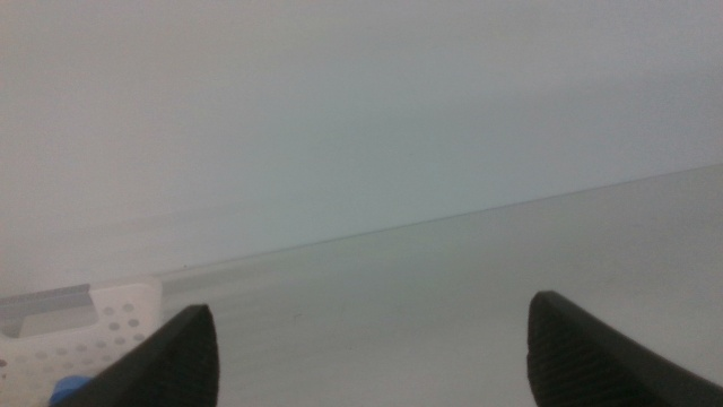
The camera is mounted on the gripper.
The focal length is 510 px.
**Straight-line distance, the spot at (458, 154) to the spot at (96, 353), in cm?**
45.2 cm

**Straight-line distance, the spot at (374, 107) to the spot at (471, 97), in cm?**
12.3 cm

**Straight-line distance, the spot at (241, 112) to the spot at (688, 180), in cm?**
69.0 cm

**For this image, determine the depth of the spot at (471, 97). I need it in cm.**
62.0 cm

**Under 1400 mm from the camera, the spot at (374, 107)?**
yes

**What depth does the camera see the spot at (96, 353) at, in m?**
0.434 m

